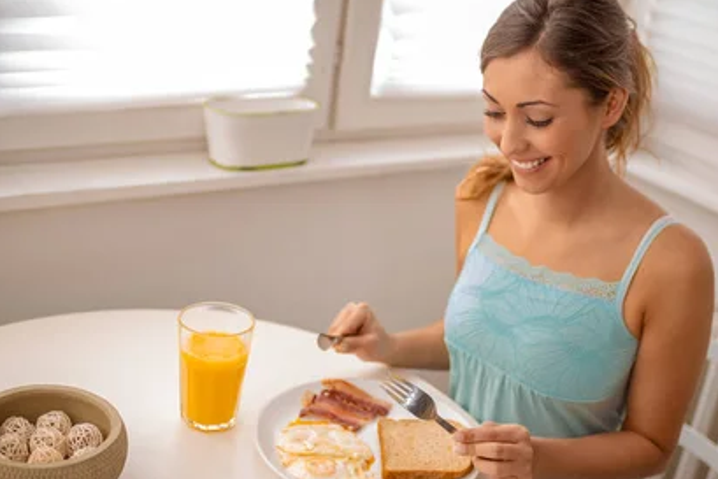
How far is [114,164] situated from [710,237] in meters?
1.20

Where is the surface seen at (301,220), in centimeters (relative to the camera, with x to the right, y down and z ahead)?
(-11, -4, 197)

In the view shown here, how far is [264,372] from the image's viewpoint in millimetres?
1375

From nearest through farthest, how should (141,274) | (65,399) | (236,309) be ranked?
(65,399) → (236,309) → (141,274)

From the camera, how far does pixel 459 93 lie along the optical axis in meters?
2.17

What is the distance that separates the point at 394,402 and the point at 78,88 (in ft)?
2.52

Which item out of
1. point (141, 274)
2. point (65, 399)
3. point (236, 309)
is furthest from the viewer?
point (141, 274)

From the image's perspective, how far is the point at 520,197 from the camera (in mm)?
1470

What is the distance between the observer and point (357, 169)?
1948 millimetres

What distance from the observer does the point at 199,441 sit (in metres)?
1.21

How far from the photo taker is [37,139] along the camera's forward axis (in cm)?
168

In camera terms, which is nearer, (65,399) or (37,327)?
(65,399)

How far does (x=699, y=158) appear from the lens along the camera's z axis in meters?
2.21

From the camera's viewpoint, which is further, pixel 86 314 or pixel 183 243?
pixel 183 243

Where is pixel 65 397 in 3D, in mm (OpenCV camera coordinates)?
(-313, 169, 1114)

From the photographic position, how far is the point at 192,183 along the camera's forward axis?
1746 millimetres

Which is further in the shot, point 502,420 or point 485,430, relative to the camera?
point 502,420

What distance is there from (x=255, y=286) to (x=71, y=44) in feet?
1.85

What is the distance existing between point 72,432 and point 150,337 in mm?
352

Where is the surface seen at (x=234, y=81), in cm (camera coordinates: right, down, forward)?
(-22, -28, 186)

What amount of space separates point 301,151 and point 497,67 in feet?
2.14

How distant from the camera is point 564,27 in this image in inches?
48.4

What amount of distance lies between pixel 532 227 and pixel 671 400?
300mm
